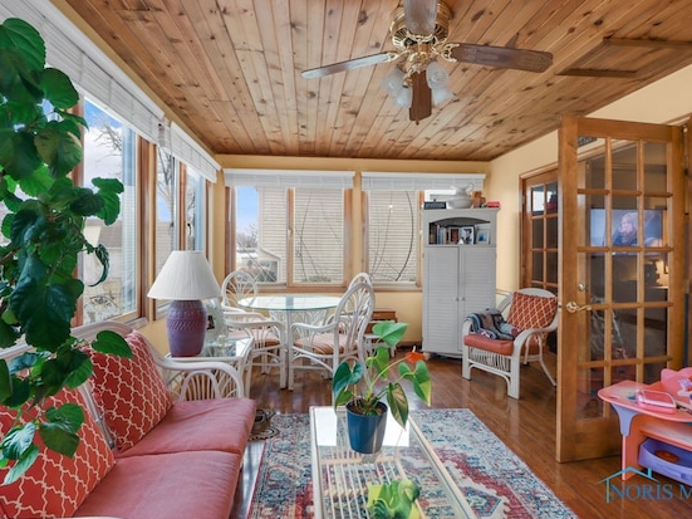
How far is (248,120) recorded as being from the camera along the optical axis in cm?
340

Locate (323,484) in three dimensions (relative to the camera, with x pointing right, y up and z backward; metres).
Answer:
(-0.09, -0.85, -1.44)

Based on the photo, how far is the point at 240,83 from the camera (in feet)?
8.64

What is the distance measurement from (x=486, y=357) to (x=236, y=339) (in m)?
2.29

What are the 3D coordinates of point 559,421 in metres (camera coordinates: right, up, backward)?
(1.23, -0.94, -2.24)

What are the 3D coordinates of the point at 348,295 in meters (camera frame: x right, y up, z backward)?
(0.02, -0.27, -2.87)

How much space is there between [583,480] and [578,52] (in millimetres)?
2401

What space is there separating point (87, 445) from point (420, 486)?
1137 millimetres

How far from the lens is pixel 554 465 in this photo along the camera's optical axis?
87.0 inches

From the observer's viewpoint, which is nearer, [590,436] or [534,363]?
[590,436]

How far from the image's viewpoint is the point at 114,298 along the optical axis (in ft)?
8.07

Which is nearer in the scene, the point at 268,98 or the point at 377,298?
the point at 268,98

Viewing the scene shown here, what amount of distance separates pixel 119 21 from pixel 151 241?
1438 millimetres

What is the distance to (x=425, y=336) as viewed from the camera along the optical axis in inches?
172

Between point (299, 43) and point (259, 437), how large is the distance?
2387 mm

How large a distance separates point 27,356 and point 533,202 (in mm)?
4471

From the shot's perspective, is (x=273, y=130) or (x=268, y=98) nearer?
(x=268, y=98)

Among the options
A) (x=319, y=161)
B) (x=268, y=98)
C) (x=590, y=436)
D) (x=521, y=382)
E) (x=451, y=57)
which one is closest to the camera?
(x=451, y=57)

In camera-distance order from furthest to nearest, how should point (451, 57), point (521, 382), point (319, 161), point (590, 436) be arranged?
point (319, 161)
point (521, 382)
point (590, 436)
point (451, 57)

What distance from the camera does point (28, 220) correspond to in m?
0.48

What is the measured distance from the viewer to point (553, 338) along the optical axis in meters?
3.75

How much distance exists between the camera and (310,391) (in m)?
3.29

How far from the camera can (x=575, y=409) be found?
2.25 m
